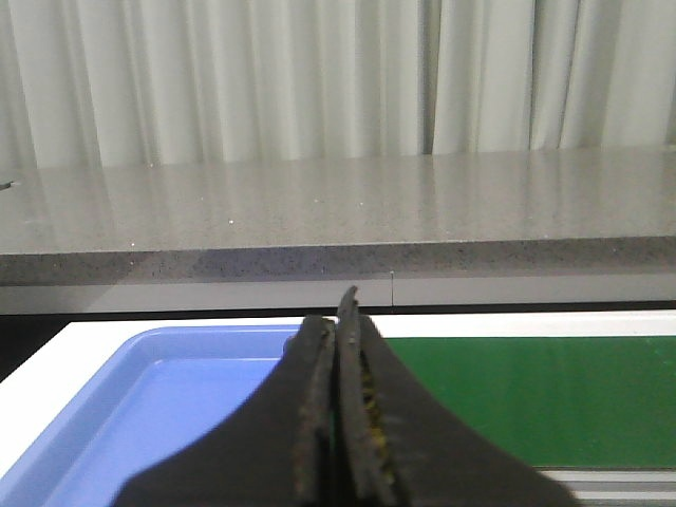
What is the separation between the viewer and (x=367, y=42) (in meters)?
1.11

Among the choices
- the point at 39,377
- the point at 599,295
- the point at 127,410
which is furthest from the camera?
the point at 599,295

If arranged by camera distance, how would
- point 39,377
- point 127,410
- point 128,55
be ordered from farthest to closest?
point 128,55
point 39,377
point 127,410

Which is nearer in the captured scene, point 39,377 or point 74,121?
point 39,377

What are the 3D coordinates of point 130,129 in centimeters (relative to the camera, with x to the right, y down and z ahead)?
(-48.2, -23.3, 120.6)

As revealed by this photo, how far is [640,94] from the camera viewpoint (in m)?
1.12

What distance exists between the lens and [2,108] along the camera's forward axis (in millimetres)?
1209

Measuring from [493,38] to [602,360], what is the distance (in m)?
0.86

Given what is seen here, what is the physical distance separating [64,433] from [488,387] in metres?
0.34

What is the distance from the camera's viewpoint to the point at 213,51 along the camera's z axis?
3.734 ft

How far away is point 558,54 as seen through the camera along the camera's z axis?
3.583 ft

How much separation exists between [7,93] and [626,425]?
4.427 feet

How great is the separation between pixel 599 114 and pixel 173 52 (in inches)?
36.96

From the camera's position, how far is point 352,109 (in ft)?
3.75

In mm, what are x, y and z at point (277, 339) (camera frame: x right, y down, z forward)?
(-66, 116, 551)

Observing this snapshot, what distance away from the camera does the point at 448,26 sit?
1.08 m

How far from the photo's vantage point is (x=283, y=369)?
93 millimetres

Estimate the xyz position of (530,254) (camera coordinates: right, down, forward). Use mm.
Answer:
(221, 28, 600)

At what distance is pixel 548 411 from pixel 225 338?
0.33 meters

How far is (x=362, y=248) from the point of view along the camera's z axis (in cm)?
61.6

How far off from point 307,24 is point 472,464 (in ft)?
3.77

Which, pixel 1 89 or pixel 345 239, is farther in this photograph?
pixel 1 89
